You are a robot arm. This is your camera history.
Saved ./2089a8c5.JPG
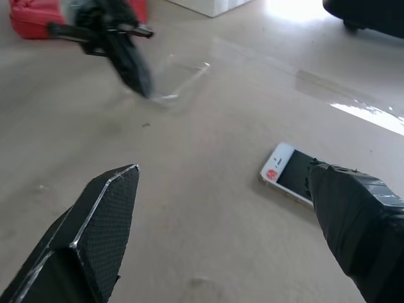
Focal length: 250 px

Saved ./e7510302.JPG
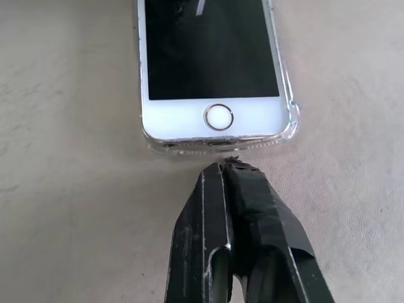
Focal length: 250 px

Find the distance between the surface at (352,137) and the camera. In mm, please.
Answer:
111 mm
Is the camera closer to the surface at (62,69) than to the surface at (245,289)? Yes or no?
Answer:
No
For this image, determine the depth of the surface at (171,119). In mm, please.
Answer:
92 mm
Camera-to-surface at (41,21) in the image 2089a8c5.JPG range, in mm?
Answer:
344 mm
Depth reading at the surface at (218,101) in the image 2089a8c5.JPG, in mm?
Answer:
290 mm
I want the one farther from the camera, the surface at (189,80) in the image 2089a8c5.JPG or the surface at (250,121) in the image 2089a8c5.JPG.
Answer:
The surface at (189,80) in the image 2089a8c5.JPG
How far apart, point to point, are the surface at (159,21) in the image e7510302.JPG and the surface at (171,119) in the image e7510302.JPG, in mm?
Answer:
42 mm
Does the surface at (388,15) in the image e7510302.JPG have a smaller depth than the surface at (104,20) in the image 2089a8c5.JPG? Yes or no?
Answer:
Yes
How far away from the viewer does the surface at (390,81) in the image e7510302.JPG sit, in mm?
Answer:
119 mm
